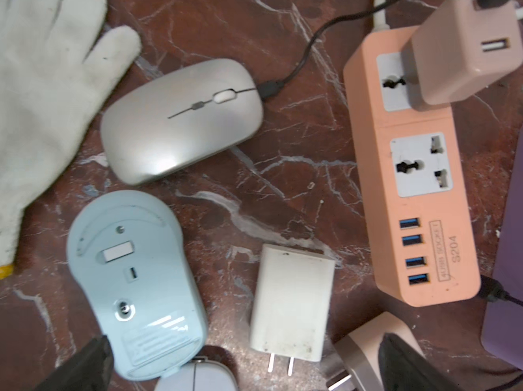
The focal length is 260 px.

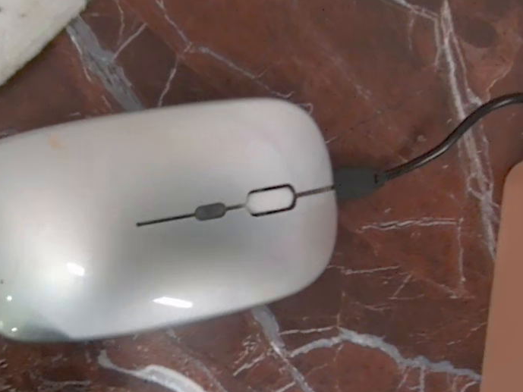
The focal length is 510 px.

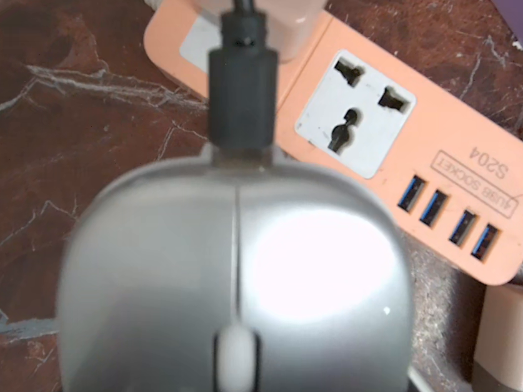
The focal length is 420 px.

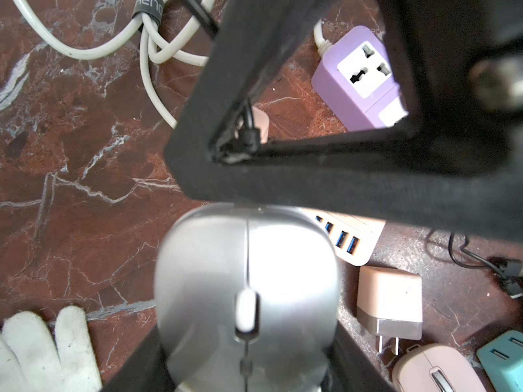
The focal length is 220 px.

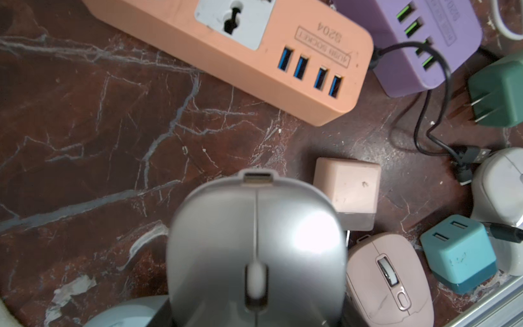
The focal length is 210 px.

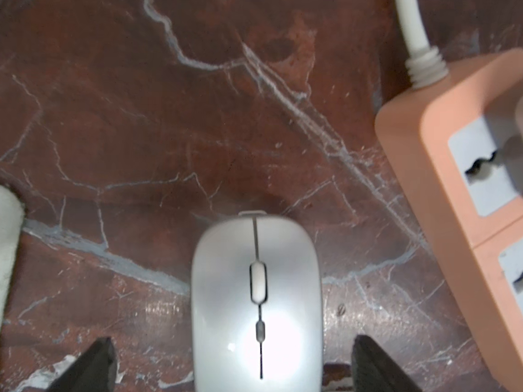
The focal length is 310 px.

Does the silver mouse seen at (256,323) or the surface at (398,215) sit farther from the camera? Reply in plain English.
Probably the surface at (398,215).
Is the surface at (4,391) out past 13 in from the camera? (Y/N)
N.
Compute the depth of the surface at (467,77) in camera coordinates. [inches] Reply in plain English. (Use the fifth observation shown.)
It's roughly 6.9 in from the lens.
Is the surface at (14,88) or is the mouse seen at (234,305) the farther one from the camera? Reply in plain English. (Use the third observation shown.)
It would be the surface at (14,88).
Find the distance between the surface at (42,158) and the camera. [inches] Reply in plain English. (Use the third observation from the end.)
Close to 7.6 in.
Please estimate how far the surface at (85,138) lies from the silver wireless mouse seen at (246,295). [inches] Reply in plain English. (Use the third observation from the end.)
Close to 8.9 in.
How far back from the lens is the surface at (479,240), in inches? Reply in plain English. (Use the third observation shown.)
Depth: 6.4 in.
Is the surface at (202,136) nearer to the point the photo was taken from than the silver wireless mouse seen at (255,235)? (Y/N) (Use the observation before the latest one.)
N.
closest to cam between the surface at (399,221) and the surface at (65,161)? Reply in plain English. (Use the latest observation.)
The surface at (65,161) is closest.
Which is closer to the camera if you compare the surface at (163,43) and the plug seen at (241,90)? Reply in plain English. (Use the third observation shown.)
That's the plug seen at (241,90).
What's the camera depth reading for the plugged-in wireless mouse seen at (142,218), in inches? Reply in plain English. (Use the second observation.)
The plugged-in wireless mouse seen at (142,218) sits about 5.2 in away.
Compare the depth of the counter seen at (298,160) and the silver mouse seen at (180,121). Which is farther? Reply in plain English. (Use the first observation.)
I think the counter.
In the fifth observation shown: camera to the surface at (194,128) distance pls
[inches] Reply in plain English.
Looks like 5.8 in.
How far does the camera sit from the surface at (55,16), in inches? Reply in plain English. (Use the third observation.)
6.8 in, roughly.
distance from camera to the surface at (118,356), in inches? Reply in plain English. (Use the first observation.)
Somewhere near 5.6 in.
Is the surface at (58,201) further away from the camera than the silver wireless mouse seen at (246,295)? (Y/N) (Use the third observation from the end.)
Y.
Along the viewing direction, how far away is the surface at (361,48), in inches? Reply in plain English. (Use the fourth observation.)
Maybe 7.3 in.
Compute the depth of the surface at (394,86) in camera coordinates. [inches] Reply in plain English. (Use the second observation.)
Roughly 7.0 in.
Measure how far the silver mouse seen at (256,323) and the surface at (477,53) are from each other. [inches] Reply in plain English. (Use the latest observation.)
About 5.8 in apart.
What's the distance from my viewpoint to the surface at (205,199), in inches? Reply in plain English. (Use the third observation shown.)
Roughly 2.2 in.
